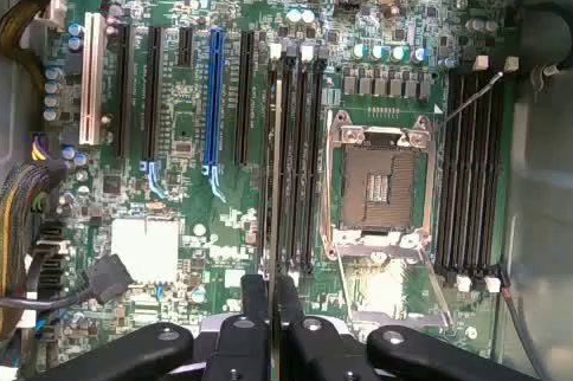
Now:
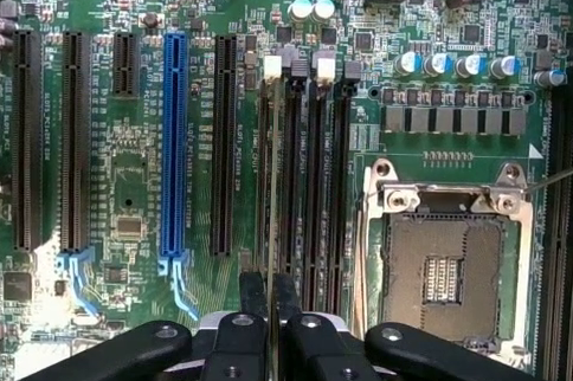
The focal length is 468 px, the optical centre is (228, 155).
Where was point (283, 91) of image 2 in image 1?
[282, 66]
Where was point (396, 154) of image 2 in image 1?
[350, 108]
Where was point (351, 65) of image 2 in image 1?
[322, 50]
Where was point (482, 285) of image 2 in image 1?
[403, 192]
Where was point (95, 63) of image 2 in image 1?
[165, 46]
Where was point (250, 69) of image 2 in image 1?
[261, 52]
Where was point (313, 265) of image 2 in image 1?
[297, 175]
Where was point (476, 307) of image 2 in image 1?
[399, 206]
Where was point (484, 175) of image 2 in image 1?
[406, 123]
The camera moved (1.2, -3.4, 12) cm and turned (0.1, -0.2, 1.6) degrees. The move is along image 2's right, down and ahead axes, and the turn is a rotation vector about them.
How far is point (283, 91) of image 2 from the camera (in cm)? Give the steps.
Same point in image 1: (282, 66)
Lens distortion: small
With the camera's turn undone = (282, 66) rotated by (-0.1, 0.2, -1.6) degrees = (281, 65)
Disparity in y = 65 - 91 = -26 px
Pixels from centre = 65 - 155 = -90 px
Depth = (focal length * move down - pixels from centre * move ahead) / disparity = (468 * (-3.4) - (-90) * 12) / (-26) = (-1591.2 - (-1080)) / (-26) = -511.2 / (-26) = 19.7 cm
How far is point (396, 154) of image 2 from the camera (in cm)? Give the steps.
Same point in image 1: (350, 108)
Lens distortion: small
With the camera's turn undone = (350, 108) rotated by (-0.1, 0.2, -1.6) degrees = (350, 105)
Disparity in y = 105 - 154 = -49 px
Pixels from centre = 105 - 155 = -50 px
Depth = (focal length * move down - pixels from centre * move ahead) / disparity = (468 * (-3.4) - (-50) * 12) / (-49) = (-1591.2 - (-600)) / (-49) = -991.2 / (-49) = 20.2 cm
